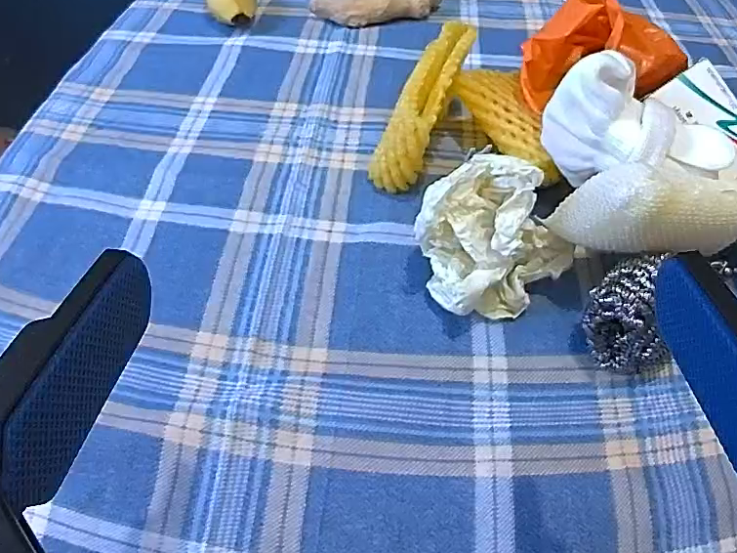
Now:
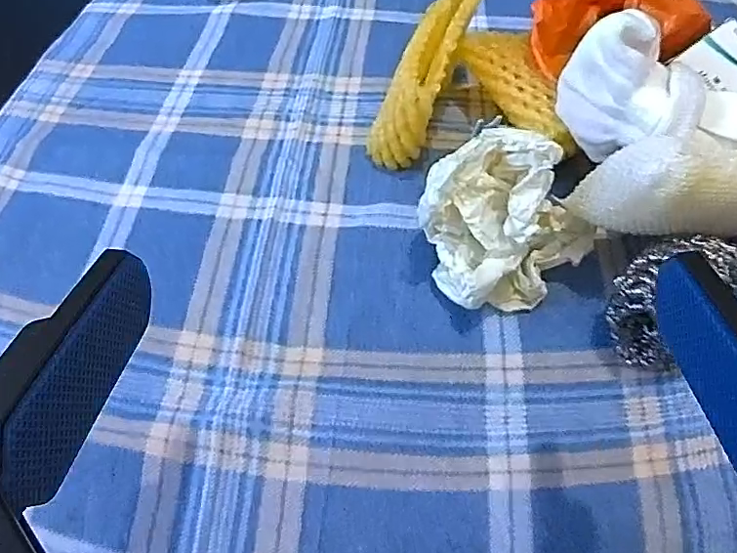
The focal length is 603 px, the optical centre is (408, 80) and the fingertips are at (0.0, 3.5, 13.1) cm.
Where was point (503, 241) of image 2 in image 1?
[490, 254]
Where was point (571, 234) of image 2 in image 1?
[552, 252]
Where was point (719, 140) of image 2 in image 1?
[688, 168]
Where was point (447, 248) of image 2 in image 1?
[440, 261]
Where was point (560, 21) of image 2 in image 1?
[547, 59]
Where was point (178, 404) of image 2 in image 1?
[194, 395]
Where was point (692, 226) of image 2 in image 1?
[661, 244]
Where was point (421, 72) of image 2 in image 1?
[419, 104]
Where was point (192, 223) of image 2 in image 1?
[208, 236]
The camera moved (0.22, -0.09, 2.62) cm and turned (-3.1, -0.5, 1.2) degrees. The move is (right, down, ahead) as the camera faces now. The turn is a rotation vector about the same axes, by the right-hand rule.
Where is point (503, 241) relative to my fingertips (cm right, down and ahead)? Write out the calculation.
Same point in image 1: (490, 254)
Lens distortion: small
Corrected for the turn = (490, 254) rotated by (3.1, 0.5, -1.2) degrees = (497, 218)
Shift in y = 218 - 241 = -23 px
Pixels from centre = 218 - 80 = 138 px
Depth = (focal length * move down - pixels from centre * move ahead) / shift = (603 * (-0.09) - 138 * 2.62) / (-23) = (-54.27 - 361.56) / (-23) = -415.83 / (-23) = 18.1 cm
Right of the camera ≈ 2.9 cm
Down from the camera ≈ 5.0 cm
From the fingertips = (right, down, depth) - fingertips = (2.9, 5.0, 18.1) - (0.0, 3.5, 13.1) = (2.9, 1.5, 5.0) cm
Between the fingers? no
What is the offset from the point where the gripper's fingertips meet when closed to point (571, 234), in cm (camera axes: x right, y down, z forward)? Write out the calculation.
Same point in image 1: (552, 252)
Lens distortion: small
Corrected for the turn = (552, 252) rotated by (3.1, 0.5, -1.2) degrees = (559, 214)
Shift in y = 214 - 234 = -20 px
Pixels from centre = 214 - 80 = 134 px
Depth = (focal length * move down - pixels from centre * move ahead) / shift = (603 * (-0.09) - 134 * 2.62) / (-20) = (-54.27 - 351.08) / (-20) = -405.35 / (-20) = 20.3 cm
Right of the camera ≈ 5.7 cm
Down from the camera ≈ 5.4 cm
From the fingertips = (right, down, depth) - fingertips = (5.7, 5.4, 20.3) - (0.0, 3.5, 13.1) = (5.7, 1.9, 7.2) cm
Between the fingers? no
